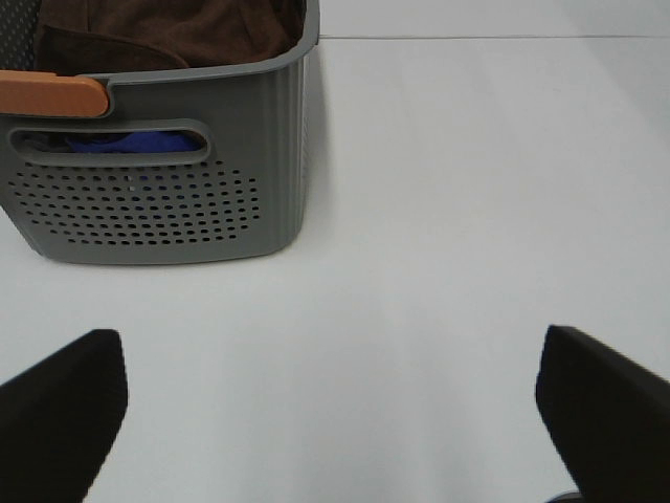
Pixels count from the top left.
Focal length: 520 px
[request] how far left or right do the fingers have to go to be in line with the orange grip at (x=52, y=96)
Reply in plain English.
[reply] Just about 15.3 cm to the left.
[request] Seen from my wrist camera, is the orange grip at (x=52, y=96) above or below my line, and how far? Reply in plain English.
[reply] Around 3.8 cm up, I think.
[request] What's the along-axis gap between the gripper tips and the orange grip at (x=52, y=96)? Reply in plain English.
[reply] 19.8 cm ahead.
